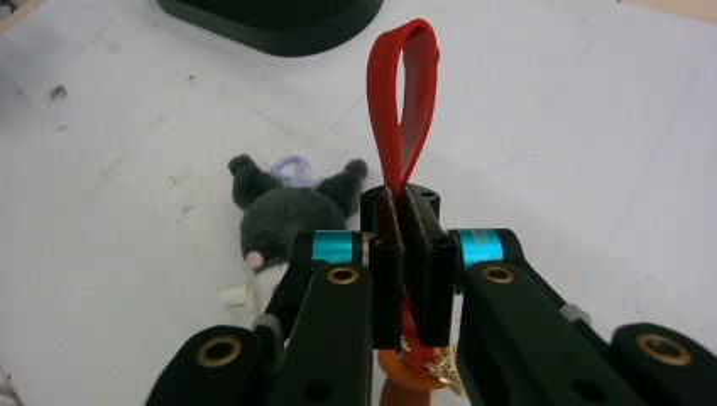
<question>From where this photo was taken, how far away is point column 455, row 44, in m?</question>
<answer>0.310 m.</answer>
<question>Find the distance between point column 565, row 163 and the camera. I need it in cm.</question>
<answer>24.7 cm.</answer>
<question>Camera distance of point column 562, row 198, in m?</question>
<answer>0.237 m.</answer>
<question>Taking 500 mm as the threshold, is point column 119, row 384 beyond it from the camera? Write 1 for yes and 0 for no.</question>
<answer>0</answer>
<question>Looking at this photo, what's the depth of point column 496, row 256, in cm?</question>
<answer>8.1 cm.</answer>
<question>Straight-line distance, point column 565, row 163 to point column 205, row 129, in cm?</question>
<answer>28.5 cm.</answer>
